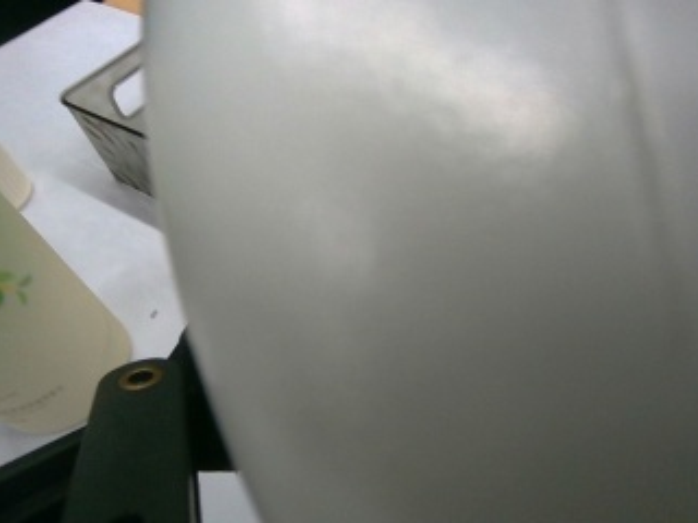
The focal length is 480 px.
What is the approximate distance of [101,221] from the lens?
35.5 centimetres

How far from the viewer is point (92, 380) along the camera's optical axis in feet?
0.84

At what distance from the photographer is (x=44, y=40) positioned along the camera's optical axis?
0.51 m

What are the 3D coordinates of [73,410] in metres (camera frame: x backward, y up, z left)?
(-0.255, -0.080, 0.148)

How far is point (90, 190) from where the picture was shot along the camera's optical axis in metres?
0.38

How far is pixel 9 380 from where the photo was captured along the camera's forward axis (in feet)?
0.71

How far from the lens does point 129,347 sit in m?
0.29

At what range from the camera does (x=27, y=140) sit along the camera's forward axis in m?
0.42

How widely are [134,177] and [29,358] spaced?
175 mm

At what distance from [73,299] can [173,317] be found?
7.6cm

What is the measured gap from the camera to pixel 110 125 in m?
0.30

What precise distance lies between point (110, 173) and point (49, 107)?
134mm

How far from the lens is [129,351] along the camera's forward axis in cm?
29.2

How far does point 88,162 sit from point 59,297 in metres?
0.21

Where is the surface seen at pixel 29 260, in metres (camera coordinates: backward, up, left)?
(-0.204, 0.000, 0.137)

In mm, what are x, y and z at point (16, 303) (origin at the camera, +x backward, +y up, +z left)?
(-200, -18, 140)

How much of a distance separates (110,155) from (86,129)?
2.3cm
